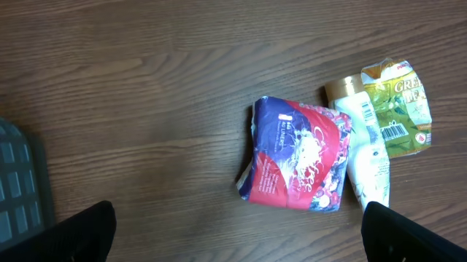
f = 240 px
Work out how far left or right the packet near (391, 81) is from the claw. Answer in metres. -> right by 0.21m
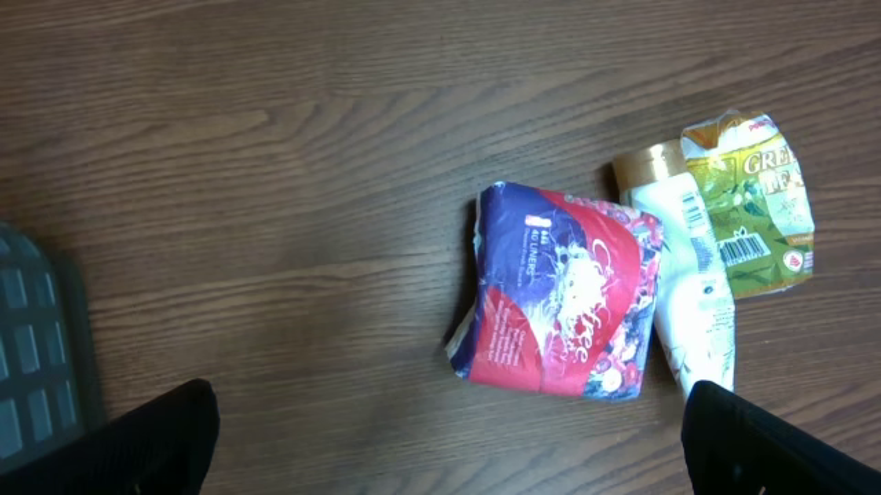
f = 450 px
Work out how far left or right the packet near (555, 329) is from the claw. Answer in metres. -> right by 0.07m
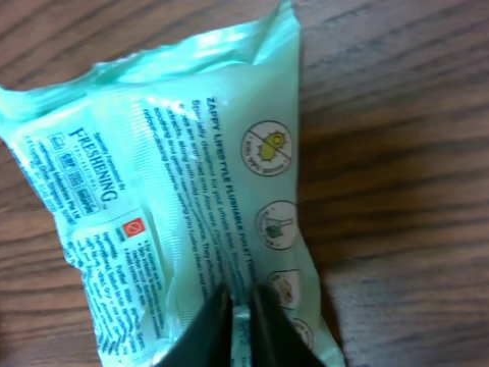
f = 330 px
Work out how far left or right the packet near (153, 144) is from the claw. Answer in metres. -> left by 0.02m
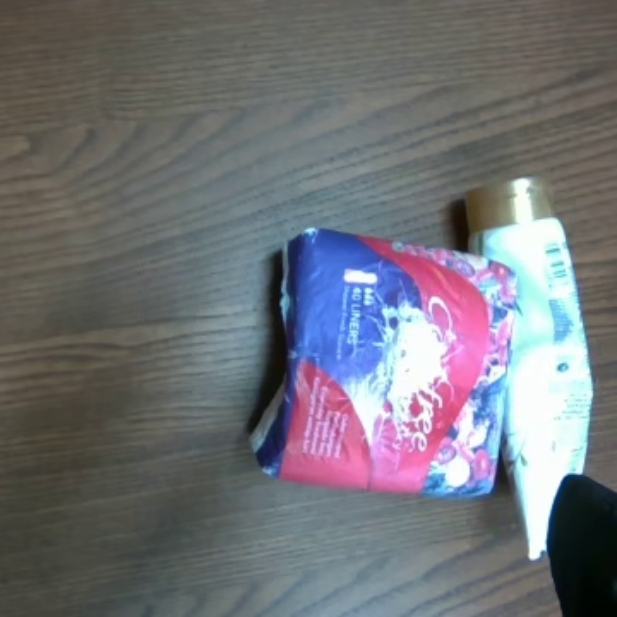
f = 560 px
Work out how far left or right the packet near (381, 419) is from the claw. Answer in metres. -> right by 0.07m
